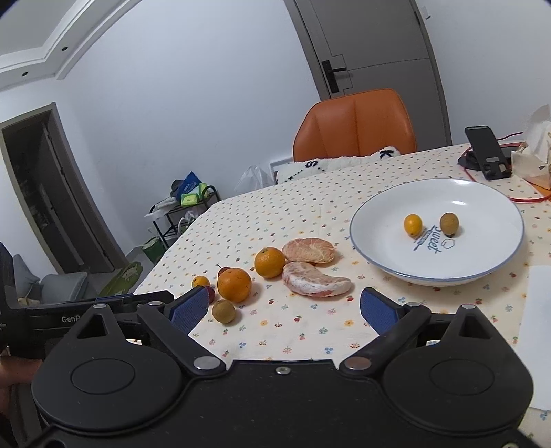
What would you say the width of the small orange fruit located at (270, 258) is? Something like 3.8 centimeters.
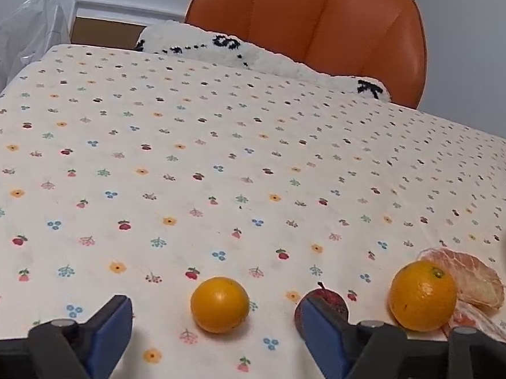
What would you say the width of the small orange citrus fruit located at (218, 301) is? Something like 2.5 centimeters.
